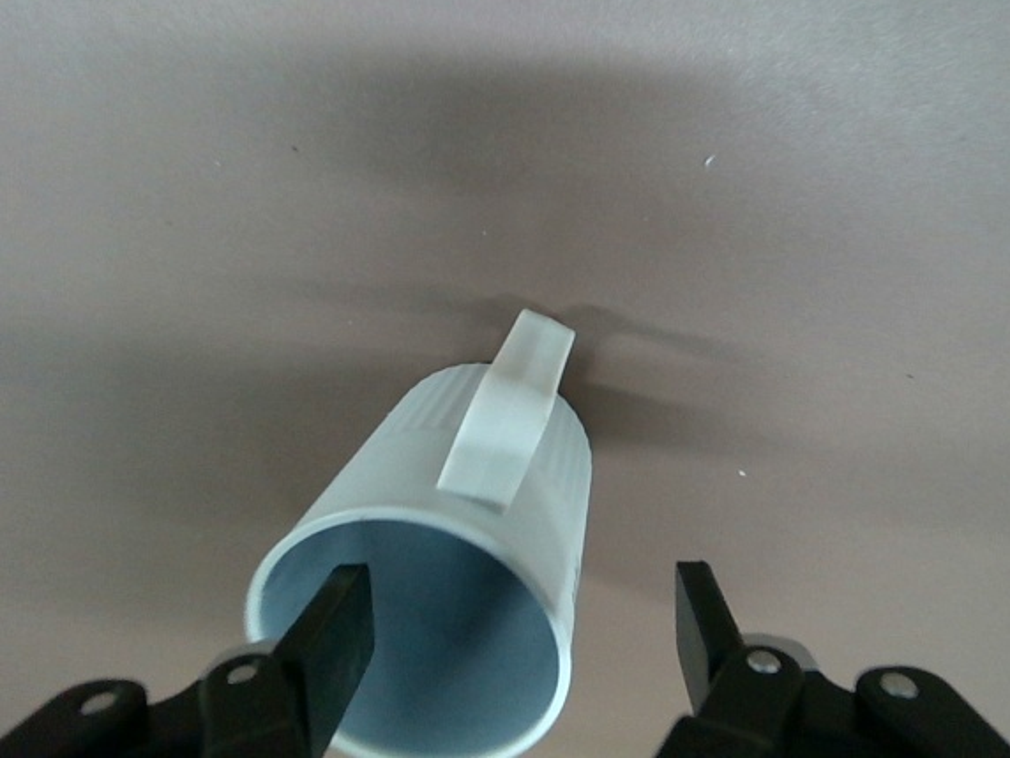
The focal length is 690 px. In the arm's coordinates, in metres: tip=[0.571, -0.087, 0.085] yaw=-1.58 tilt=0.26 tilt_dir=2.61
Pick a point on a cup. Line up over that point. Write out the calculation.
Cup: pixel (479, 529)
Going straight down, the gripper lands at: (567, 425)
Offset right in the picture ~ -0.005 m
Offset up in the picture ~ 0.028 m (measured in the arm's xy plane; from this camera angle, the point appears below the landing spot)
Picture right, in the arm's axes = (cos(yaw), sin(yaw)) = (cos(-1.58), sin(-1.58)) = (-0.009, -1.000)
Picture up, in the arm's axes = (-sin(yaw), cos(yaw)) = (1.000, -0.009)
Move = offset right * picture right + offset up * picture up = -0.005 * (-0.009, -1.000) + 0.028 * (1.000, -0.009) = (0.028, 0.005) m
Goal = tip + move = (0.571, -0.087) + (0.028, 0.005) = (0.599, -0.082) m
Distance to move = sqrt(0.028**2 + 0.005**2) = 0.028 m
Lined up to begin with (within 0.02 m)? 0.028 >= 0.02, so no
